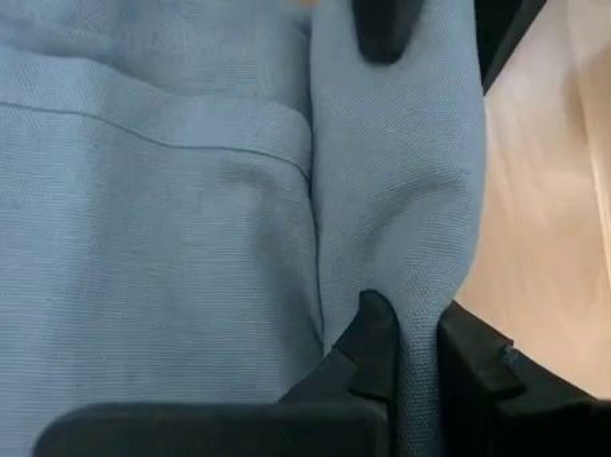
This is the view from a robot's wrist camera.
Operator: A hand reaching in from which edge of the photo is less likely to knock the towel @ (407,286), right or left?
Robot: Left.
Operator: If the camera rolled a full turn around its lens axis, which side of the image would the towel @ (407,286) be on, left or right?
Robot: Right.
